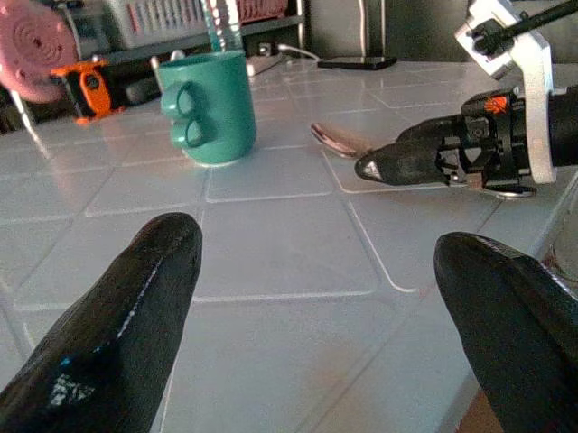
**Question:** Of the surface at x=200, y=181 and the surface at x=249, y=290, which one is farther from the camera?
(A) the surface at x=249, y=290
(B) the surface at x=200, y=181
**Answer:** B

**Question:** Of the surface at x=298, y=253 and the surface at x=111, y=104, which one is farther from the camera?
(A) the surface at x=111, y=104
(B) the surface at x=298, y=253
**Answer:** A

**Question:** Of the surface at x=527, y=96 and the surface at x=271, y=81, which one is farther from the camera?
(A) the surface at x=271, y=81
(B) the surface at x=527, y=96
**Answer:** A

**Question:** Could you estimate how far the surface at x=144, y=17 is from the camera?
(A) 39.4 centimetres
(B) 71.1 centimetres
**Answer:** B

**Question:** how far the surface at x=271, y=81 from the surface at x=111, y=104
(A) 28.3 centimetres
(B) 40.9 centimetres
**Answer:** A

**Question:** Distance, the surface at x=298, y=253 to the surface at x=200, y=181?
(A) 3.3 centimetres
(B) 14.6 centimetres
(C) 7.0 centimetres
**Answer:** B

